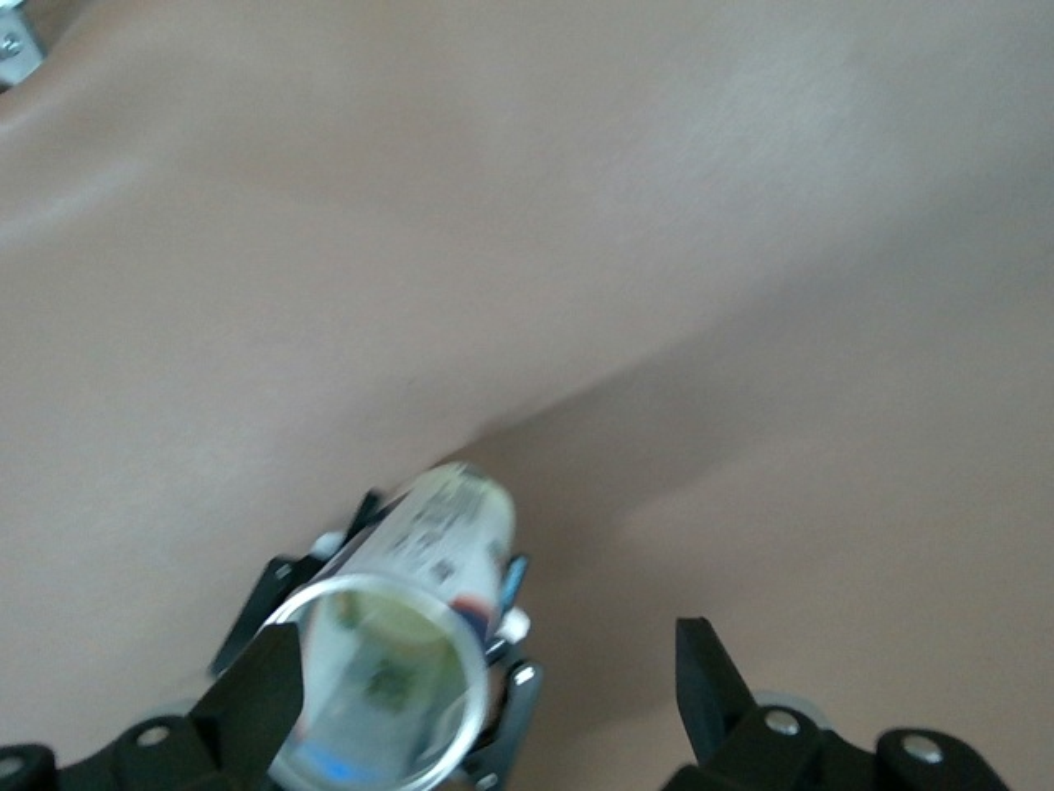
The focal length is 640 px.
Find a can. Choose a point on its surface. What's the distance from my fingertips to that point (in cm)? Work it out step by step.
Where the fingertips would meet: at (488, 630), depth: about 16.4 cm
Can: at (397, 618), depth: about 24.7 cm
Ahead = object depth - fingertip depth = 24.7 - 16.4 = 8.3 cm
Right of the fingertips: about -4.1 cm
Down from the fingertips: about 2.6 cm
Total distance = sqrt(ahead^2 + right^2 + down^2) = sqrt(8.3^2 + (-4.1)^2 + 2.6^2) = 9.6 cm
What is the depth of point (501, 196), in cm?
36.8
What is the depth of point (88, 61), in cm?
36.7
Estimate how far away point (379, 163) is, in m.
0.369
